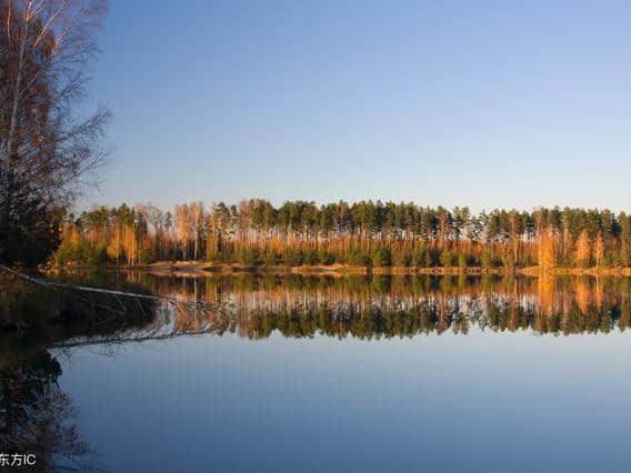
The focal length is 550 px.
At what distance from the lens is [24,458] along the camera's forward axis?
19.2 ft

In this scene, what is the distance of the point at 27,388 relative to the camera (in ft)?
29.1

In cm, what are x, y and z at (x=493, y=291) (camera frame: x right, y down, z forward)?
(1177, 363, 3626)

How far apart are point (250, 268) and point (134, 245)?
16785 mm

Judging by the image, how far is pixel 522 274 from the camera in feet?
237

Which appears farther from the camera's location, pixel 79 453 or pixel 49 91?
pixel 49 91

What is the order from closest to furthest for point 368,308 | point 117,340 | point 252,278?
point 117,340
point 368,308
point 252,278

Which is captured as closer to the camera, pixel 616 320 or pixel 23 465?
pixel 23 465

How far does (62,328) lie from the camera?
619 inches

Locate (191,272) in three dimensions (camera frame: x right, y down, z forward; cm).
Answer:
(-1533, 447, 6895)

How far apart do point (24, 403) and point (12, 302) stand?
7.25 m

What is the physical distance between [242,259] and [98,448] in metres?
68.6

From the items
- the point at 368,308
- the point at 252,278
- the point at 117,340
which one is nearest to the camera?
the point at 117,340

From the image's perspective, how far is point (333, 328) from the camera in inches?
679

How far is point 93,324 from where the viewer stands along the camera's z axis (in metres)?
16.8

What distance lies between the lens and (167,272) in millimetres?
69216

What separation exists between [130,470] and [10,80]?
1361 centimetres

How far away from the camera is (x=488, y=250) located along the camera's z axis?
78.7m

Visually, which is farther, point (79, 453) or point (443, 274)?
point (443, 274)

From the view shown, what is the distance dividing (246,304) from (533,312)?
12.3m

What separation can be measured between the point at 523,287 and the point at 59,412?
1586 inches

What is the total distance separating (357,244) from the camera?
76757 mm

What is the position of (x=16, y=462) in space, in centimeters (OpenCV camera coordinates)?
(-304, 230, 570)
